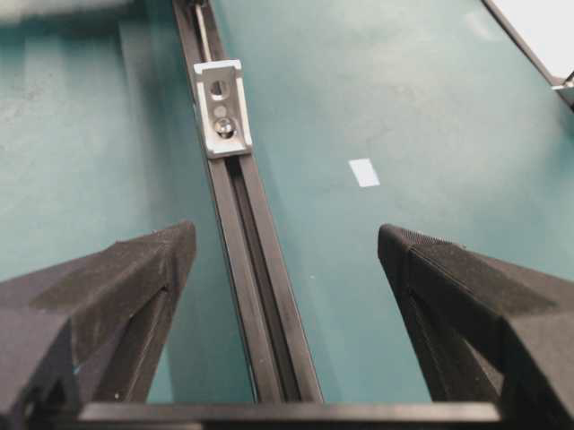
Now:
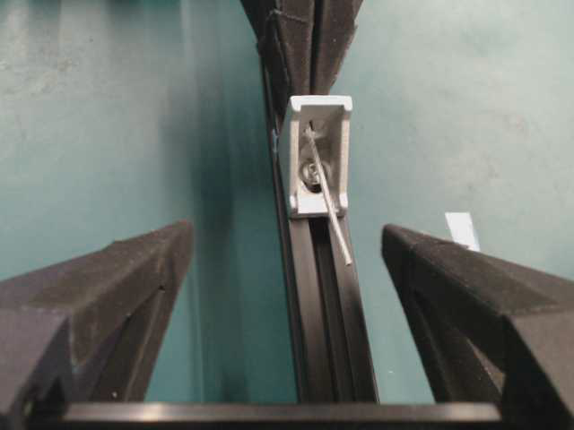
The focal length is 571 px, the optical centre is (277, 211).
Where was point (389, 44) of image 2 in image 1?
[294, 48]
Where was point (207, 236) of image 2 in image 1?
[155, 199]
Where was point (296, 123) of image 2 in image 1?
[200, 83]
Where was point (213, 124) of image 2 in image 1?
[154, 121]
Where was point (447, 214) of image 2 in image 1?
[350, 162]
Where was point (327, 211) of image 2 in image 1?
[237, 150]
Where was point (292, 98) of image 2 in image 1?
[195, 65]
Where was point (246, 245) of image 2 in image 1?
[187, 202]
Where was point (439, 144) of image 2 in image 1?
[340, 113]
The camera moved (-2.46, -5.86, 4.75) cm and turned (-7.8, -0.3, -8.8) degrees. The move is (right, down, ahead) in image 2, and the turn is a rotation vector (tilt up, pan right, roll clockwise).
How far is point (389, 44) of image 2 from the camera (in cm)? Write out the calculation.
In image 1: (294, 48)
Lens distortion: small
Corrected for the turn = (294, 48) rotated by (7.8, 0.3, 8.8) degrees = (330, -35)
Disparity in y = -35 - 44 = -79 px
Pixels from centre = -35 - 211 = -246 px
Depth = (focal length * move down - pixels from centre * move ahead) / disparity = (571 * (-5.86) - (-246) * 4.75) / (-79) = (-3346.06 - (-1168.5)) / (-79) = -2177.56 / (-79) = 27.6 cm
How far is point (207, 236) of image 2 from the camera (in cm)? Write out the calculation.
In image 1: (155, 199)
Lens distortion: small
Corrected for the turn = (155, 199) rotated by (7.8, 0.3, 8.8) degrees = (166, 102)
Disparity in y = 102 - 236 = -134 px
Pixels from centre = 102 - 211 = -109 px
Depth = (focal length * move down - pixels from centre * move ahead) / disparity = (571 * (-5.86) - (-109) * 4.75) / (-134) = (-3346.06 - (-517.75)) / (-134) = -2828.31 / (-134) = 21.1 cm
